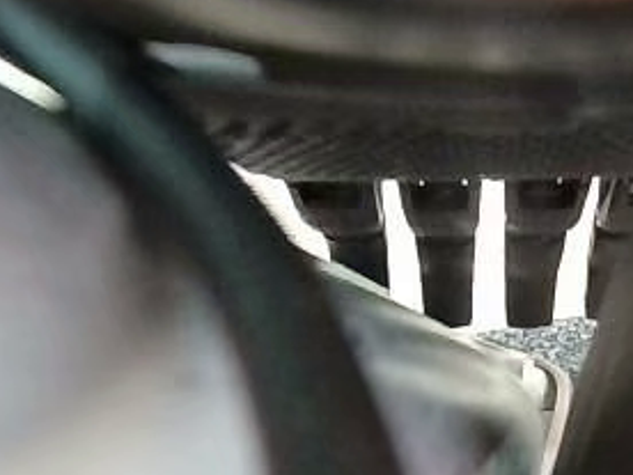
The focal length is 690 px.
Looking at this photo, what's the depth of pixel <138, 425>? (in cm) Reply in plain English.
In camera coordinates, pixel <138, 425> has a depth of 5.6 cm.
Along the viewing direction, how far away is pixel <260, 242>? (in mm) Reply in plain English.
In this image, the depth of pixel <260, 242> is roughly 65 mm.
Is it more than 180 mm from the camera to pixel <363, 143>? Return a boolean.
false
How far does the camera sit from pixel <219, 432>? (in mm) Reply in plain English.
The distance between the lens and pixel <219, 432> is 58 mm.
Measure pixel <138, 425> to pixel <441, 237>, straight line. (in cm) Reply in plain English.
Going straight from pixel <138, 425> to pixel <441, 237> covers 9.5 cm.
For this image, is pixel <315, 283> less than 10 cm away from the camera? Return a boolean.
true
